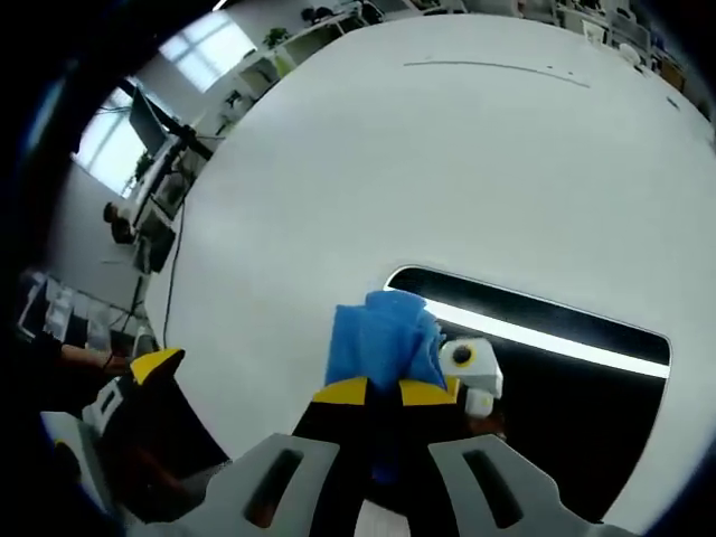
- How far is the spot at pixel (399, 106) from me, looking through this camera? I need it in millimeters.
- 225 mm
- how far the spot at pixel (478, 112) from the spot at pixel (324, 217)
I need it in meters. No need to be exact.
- 0.19 m
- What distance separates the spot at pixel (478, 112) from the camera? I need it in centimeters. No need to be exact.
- 18 cm
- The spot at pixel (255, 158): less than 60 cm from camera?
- yes
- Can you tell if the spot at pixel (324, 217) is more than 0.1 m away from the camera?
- yes
